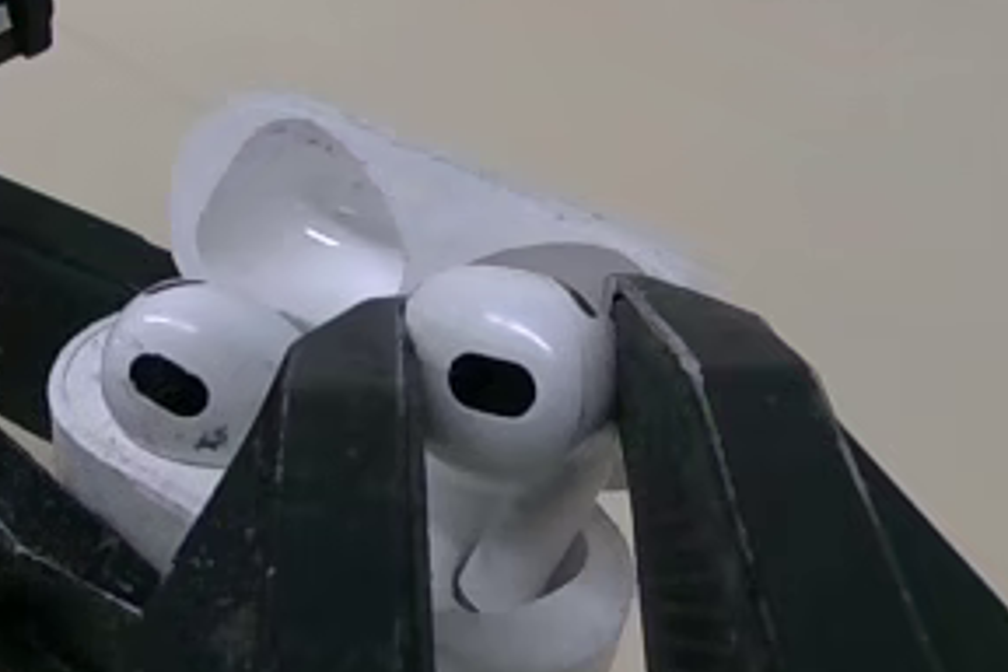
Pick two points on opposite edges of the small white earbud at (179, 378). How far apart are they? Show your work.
True size ≈ 1.4 cm
Edges: (146, 446), (223, 293)
Size in pixels = √((223 − 146)² + (446 − 293)²) = 171 px
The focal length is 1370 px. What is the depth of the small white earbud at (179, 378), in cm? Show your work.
Depth = focal length × true size / size in pixels = 1370 × 1.4 / 171 = 11.2 cm
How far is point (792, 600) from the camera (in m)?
0.064
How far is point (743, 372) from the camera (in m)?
0.079
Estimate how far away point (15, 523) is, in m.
0.109
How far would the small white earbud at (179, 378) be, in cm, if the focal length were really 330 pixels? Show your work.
Depth = focal length × true size / size in pixels = 330 × 1.4 / 171 = 2.7 cm
